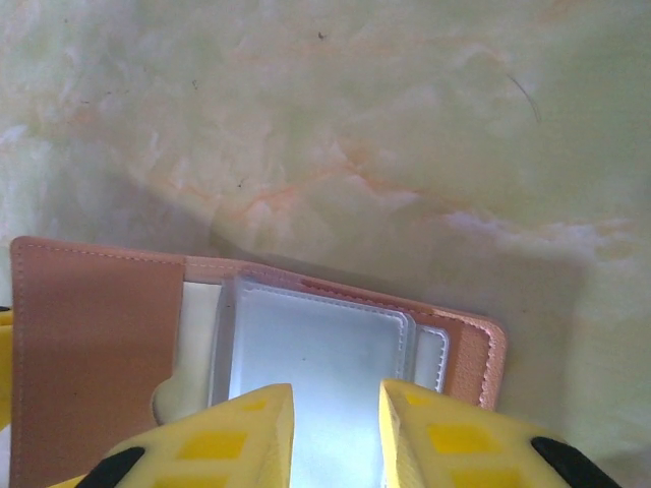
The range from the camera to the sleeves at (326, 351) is 11.2 centimetres.
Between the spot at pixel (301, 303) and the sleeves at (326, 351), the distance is 1.5 centimetres.
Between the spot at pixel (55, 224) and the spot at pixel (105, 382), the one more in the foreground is the spot at pixel (105, 382).
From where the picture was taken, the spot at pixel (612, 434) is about 9.0 centimetres away.
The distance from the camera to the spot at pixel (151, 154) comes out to 15.7 centimetres.
